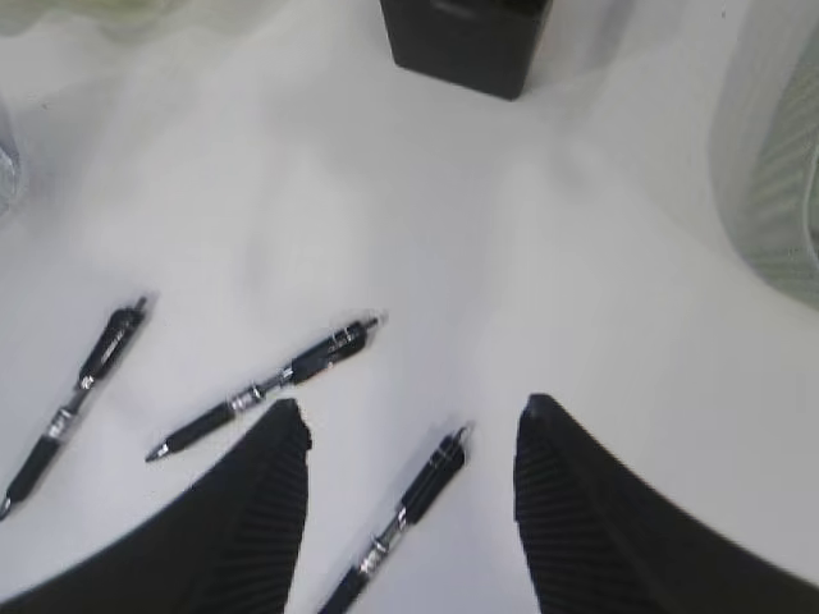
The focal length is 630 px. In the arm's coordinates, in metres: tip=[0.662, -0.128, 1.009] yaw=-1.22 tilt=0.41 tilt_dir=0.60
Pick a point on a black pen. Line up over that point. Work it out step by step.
Black pen: pixel (448, 459)
Spot straight below the gripper: (441, 318)
Gap right in the image ≈ 0.005 m
Gap up in the image ≈ -0.072 m
Image right, in the arm's axes = (cos(yaw), sin(yaw)) = (cos(-1.22), sin(-1.22)) = (0.344, -0.939)
Image up, in the arm's axes = (-sin(yaw), cos(yaw)) = (0.939, 0.344)
Move = gap right · image right + gap up · image up = 0.005 · (0.344, -0.939) + (-0.072) · (0.939, 0.344) = (-0.066, -0.029) m
New position = tip + move = (0.662, -0.128) + (-0.066, -0.029) = (0.596, -0.157) m
Distance to move = √((-0.066)² + (-0.029)²) = 0.072 m
Lined up already (within 0.02 m)? 0.072 ≥ 0.02, so no
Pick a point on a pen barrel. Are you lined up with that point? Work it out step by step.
Pen barrel: pixel (44, 453)
Spot straight below the gripper: (441, 318)
Gap right in the image ≈ -0.217 m
Gap up in the image ≈ -0.074 m
Image right, in the arm's axes = (cos(yaw), sin(yaw)) = (cos(-1.22), sin(-1.22)) = (0.344, -0.939)
Image up, in the arm's axes = (-sin(yaw), cos(yaw)) = (0.939, 0.344)
Move = gap right · image right + gap up · image up = -0.217 · (0.344, -0.939) + (-0.074) · (0.939, 0.344) = (-0.144, 0.178) m
New position = tip + move = (0.662, -0.128) + (-0.144, 0.178) = (0.518, 0.050) m
Distance to move = √((-0.144)² + 0.178²) = 0.229 m
Lined up (within 0.02 m)? 0.229 ≥ 0.02, so no
